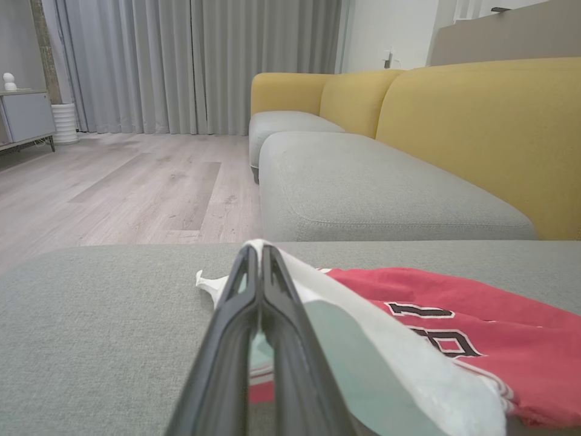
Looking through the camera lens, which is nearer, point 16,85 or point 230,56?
point 16,85

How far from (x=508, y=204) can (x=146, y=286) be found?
81.4 cm

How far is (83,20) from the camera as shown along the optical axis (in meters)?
2.869

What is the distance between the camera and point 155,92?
3244mm

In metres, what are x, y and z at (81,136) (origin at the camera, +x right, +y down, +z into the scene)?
(-2.318, -0.915, 3.053)

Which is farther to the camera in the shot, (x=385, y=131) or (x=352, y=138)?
(x=385, y=131)

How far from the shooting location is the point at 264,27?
10.456ft

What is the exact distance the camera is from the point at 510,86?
0.839 meters

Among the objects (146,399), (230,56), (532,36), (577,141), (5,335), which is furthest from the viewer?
(230,56)

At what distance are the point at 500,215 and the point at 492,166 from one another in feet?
0.857

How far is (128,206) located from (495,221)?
4.734 feet

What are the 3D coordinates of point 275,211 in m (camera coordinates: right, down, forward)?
(-0.040, -0.016, 0.742)

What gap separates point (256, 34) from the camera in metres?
3.200

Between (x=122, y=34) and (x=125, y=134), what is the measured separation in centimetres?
103.5

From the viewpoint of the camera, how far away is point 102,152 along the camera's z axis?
7.972ft

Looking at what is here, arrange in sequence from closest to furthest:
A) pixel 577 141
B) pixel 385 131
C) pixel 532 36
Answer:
pixel 577 141, pixel 532 36, pixel 385 131

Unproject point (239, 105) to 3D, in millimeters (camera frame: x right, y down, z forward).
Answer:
(-592, -1309, 3448)

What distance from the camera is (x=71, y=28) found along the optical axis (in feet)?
9.433

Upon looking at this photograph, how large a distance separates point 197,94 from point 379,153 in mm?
2897

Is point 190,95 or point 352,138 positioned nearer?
point 352,138

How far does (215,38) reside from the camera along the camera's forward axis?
10.318 ft

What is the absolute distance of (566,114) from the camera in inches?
26.69

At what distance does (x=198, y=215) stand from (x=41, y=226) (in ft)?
2.207
